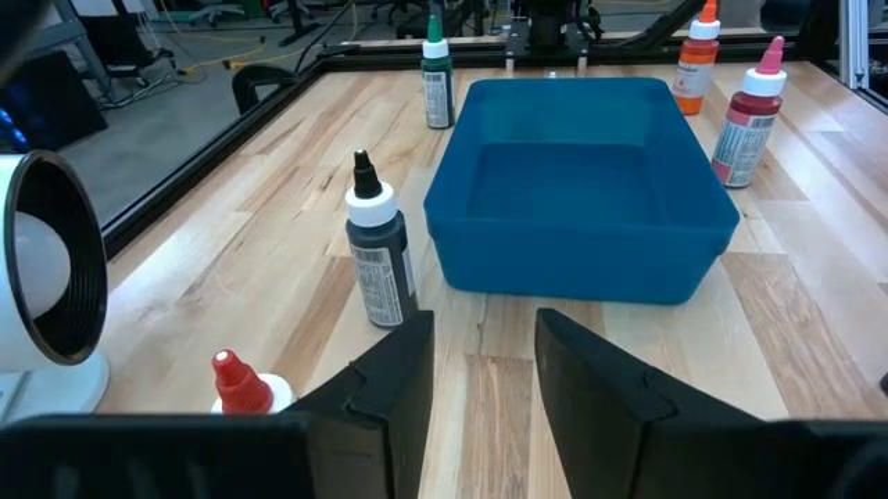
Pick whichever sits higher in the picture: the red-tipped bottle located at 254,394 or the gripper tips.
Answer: The gripper tips are higher in the picture.
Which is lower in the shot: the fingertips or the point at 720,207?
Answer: In the shot, the fingertips appear lower than the point at 720,207.
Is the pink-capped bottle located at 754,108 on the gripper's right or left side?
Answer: It's right for the pink-capped bottle located at 754,108.
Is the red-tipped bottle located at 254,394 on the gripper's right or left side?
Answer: It's left for the red-tipped bottle located at 254,394.
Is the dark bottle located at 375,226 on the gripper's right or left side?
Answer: It's left for the dark bottle located at 375,226.
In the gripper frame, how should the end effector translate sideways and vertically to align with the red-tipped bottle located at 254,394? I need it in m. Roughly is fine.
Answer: Move the gripper 0.07 m left and 0.03 m down.
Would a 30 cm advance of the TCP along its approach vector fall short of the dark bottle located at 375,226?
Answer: No.
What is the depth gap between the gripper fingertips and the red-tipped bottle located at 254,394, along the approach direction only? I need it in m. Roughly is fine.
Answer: Looks like 0.02 m.
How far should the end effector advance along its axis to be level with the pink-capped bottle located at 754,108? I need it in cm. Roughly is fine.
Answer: Estimated 27 cm.
